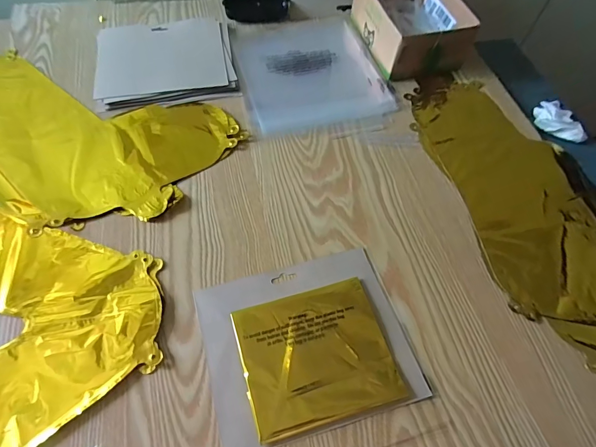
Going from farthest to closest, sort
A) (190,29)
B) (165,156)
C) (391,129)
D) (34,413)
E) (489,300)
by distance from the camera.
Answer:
(190,29)
(391,129)
(165,156)
(489,300)
(34,413)

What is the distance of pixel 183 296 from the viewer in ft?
1.256

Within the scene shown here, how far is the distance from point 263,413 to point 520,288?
0.978 feet

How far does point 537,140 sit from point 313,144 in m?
0.310

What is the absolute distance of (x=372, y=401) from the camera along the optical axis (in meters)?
0.334

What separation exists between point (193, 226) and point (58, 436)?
0.240 meters

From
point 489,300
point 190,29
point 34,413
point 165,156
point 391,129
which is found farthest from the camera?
point 190,29

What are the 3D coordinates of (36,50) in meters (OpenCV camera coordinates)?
(-0.428, -0.282, 0.595)

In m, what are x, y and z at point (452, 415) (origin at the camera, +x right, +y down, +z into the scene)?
(0.140, 0.175, 0.338)

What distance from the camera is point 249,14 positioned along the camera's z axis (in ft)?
2.186

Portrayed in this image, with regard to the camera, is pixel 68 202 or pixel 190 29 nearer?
pixel 68 202

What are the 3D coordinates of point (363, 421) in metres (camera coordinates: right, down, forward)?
(0.059, 0.179, 0.330)

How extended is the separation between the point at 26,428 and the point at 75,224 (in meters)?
0.216

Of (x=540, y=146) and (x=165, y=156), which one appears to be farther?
(x=540, y=146)

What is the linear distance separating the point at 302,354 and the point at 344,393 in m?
0.051

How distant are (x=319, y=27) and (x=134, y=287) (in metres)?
0.545

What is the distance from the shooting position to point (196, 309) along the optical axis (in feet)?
1.232

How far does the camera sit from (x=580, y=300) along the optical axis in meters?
0.413

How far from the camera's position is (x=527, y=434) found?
33.5cm

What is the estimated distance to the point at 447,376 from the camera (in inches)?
14.03

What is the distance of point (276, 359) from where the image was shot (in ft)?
1.131

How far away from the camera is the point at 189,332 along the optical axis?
36.3cm

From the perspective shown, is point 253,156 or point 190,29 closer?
point 253,156
